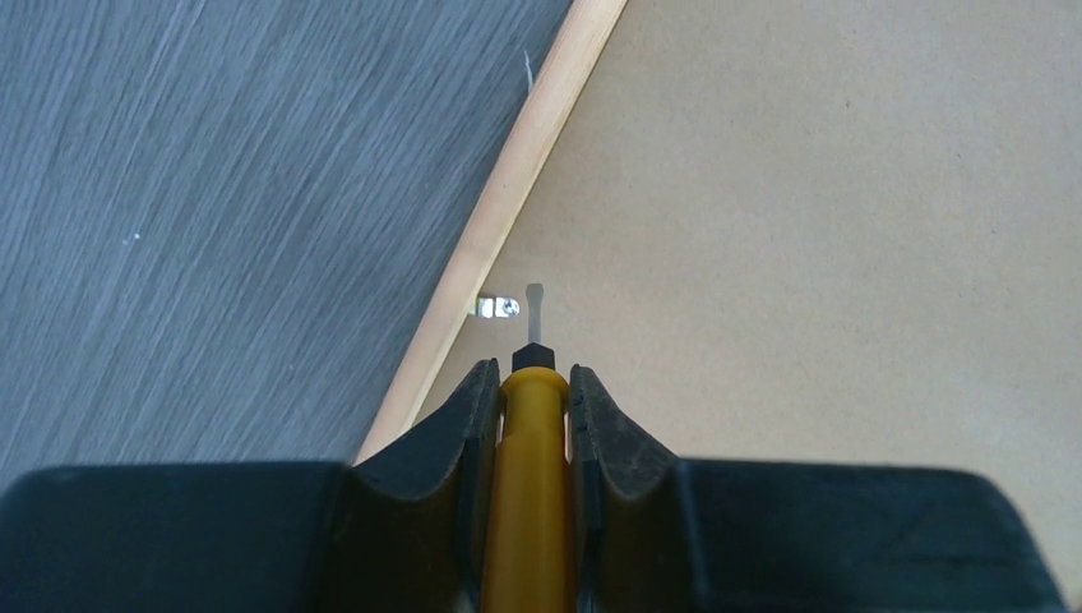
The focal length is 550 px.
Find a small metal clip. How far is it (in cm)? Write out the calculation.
Pixel: (490, 307)
Edge pixels: (471, 307), (519, 307)
Span in pixels = 519 - 471 = 48 px
Physical span: about 1.9 cm
Distance = focal length * physical span / span in pixels = 550 * 1.9 / 48 = 21.8 cm
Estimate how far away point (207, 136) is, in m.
0.21
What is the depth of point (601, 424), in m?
0.10
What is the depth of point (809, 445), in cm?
23.1
